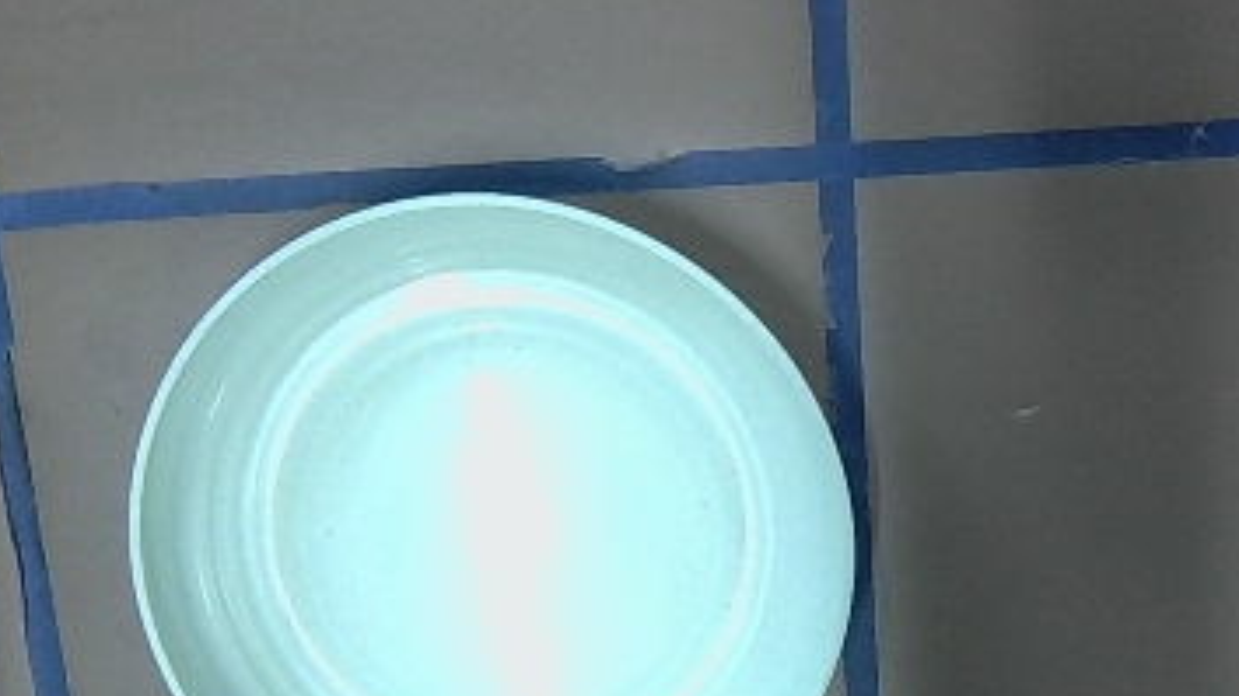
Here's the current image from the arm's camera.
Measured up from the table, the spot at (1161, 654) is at 0.0 centimeters.
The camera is 45.7 centimeters above the table.
